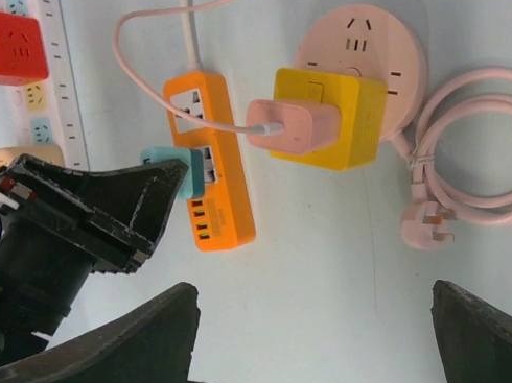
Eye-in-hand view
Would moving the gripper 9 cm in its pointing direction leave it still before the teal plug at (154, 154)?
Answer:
yes
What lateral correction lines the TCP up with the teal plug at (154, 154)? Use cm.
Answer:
left by 12.6
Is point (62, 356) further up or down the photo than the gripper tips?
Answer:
down
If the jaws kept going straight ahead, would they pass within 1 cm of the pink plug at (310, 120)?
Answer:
no
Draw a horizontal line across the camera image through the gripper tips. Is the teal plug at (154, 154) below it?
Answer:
no
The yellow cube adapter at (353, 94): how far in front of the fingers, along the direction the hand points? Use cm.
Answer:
15.8
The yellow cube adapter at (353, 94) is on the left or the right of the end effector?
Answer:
right
